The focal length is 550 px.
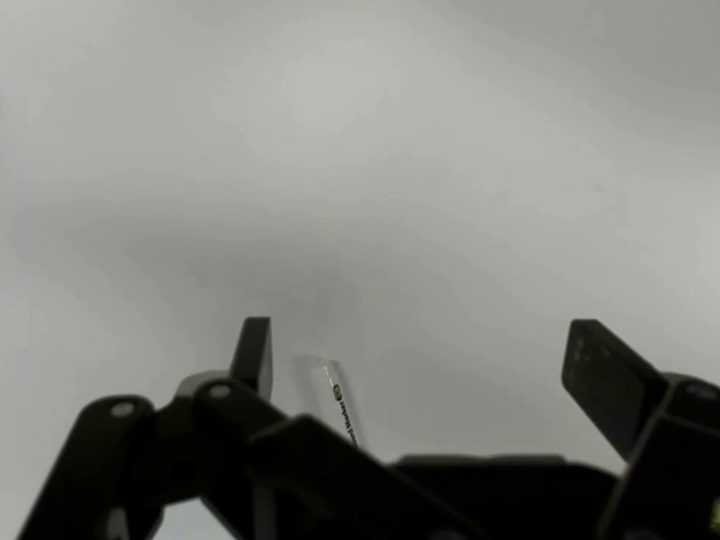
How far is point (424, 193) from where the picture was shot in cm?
29.9

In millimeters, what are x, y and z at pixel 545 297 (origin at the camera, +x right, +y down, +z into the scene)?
(102, 15, 315)

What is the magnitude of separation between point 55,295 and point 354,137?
18.5cm

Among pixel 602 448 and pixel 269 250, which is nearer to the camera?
pixel 269 250

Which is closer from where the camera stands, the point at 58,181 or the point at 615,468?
the point at 58,181

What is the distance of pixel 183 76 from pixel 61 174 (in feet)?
0.272

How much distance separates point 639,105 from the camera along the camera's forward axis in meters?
0.300

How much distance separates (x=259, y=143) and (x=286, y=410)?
0.150 m

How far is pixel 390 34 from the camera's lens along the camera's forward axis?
28.3 cm

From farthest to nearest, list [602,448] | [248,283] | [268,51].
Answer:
[602,448] > [248,283] > [268,51]

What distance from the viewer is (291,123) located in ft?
0.939

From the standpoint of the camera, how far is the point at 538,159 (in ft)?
0.987

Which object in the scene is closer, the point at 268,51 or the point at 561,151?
the point at 268,51

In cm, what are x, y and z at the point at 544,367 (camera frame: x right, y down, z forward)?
(10.4, 5.6, 32.2)

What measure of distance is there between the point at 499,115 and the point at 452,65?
35 mm

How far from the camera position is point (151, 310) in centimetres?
29.7

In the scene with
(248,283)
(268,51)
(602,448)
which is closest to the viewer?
(268,51)

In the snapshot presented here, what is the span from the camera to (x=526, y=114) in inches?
11.65

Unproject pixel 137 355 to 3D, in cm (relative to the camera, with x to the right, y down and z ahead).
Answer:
(-12.5, 4.8, 30.1)

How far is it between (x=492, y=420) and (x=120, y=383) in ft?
0.704

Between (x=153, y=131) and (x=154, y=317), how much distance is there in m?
0.101

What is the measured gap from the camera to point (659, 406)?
0.125m

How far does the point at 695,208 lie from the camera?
313 mm
